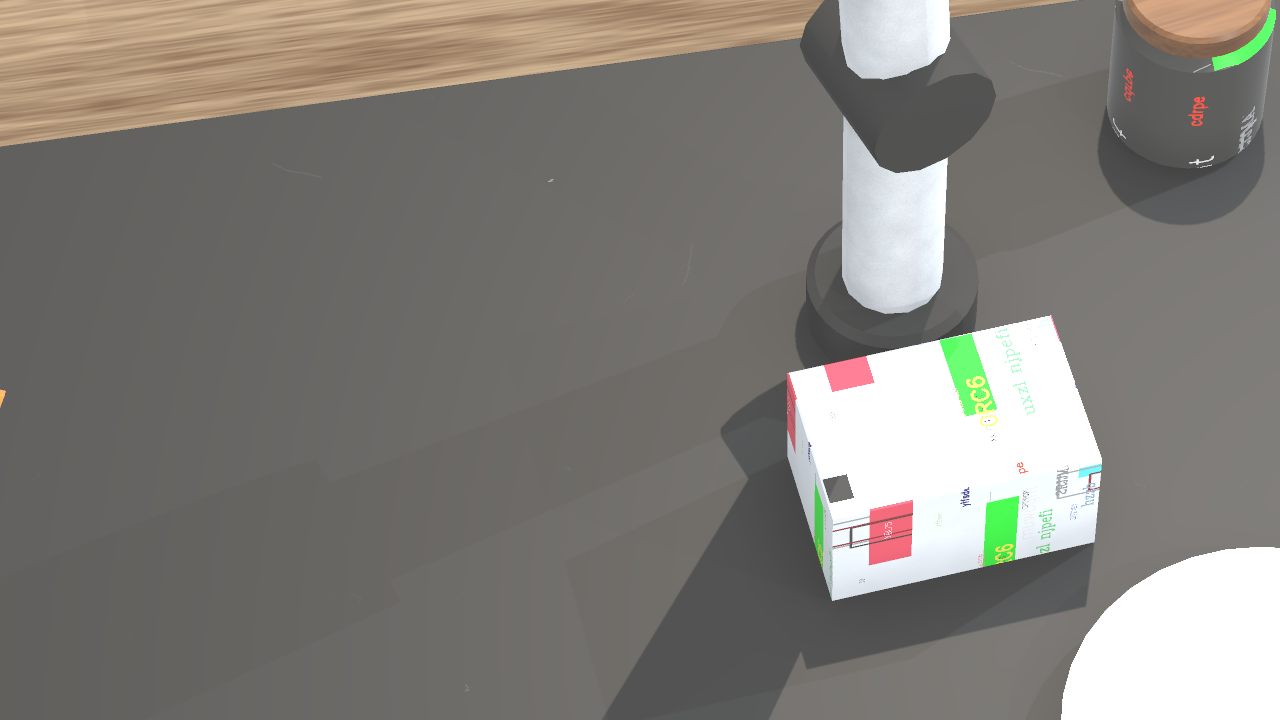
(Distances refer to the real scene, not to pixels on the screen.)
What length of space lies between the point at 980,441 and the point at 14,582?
1.455 feet

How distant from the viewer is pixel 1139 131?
2295 mm

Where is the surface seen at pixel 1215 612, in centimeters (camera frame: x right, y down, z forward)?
(25.7, 11.3, 216.3)

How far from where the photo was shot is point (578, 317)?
2274mm

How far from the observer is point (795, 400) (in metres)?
2.161

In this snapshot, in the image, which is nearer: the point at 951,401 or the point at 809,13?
the point at 951,401

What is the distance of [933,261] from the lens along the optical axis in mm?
2208

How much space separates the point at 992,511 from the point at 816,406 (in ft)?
0.299

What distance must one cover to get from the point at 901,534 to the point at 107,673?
1.185 ft

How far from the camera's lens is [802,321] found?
2.269m

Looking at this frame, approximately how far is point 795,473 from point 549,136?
9.07 inches

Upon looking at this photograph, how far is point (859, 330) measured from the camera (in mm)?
2223

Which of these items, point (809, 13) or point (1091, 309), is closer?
point (1091, 309)

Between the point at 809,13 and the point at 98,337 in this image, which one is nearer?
the point at 98,337

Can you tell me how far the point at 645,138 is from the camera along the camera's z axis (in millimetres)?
2330

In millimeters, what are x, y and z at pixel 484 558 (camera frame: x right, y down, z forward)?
(-71, 90, 2202)

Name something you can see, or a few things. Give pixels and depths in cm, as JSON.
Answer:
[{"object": "box", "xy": [942, 457], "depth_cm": 214.1}]

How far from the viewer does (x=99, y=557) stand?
2.208 m
